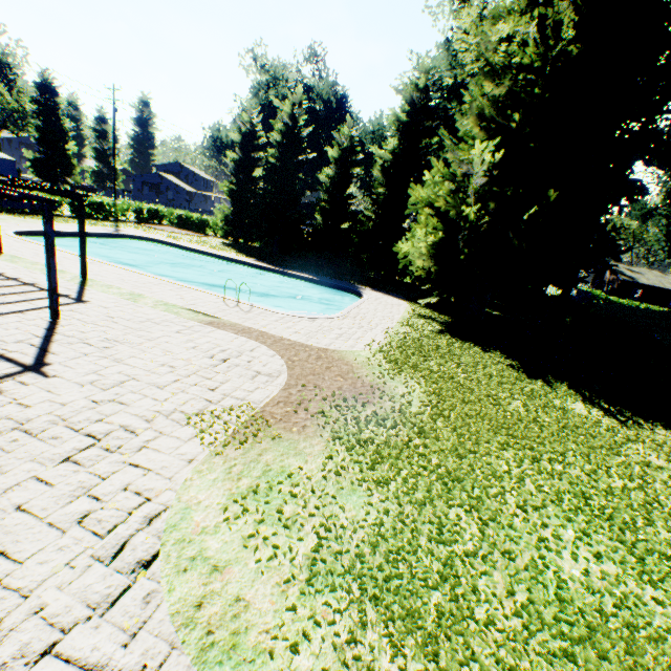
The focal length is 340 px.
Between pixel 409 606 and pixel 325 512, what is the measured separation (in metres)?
1.56

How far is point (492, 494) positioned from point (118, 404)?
278 inches

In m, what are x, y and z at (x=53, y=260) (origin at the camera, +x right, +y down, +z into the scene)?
(-7.37, -1.96, 8.78)

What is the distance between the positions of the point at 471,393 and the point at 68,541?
9.43 m

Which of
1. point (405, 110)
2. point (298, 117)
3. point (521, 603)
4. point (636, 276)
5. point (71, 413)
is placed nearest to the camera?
point (521, 603)

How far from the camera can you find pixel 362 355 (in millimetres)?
11297

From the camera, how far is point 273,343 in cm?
1080

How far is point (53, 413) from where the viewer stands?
5777 mm

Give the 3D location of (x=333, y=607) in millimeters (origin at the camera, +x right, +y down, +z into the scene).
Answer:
(-18, 3033, 3740)

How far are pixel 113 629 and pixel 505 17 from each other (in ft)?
91.0

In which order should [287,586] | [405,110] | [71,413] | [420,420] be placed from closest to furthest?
[287,586] < [71,413] < [420,420] < [405,110]

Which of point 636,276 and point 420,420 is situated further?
point 636,276

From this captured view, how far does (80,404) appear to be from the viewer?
20.2ft

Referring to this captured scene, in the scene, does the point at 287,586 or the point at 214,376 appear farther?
the point at 214,376

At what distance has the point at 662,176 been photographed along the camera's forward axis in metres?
39.3

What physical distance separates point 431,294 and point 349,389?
2139cm

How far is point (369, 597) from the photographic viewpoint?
387 cm

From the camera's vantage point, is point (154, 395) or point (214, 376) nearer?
point (154, 395)

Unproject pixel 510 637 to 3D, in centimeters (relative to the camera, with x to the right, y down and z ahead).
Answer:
(194, 335, 372)

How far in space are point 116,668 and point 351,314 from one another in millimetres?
14305

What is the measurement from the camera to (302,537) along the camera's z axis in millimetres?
4426

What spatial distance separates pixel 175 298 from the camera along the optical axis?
43.4 ft

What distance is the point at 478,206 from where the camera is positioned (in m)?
15.1
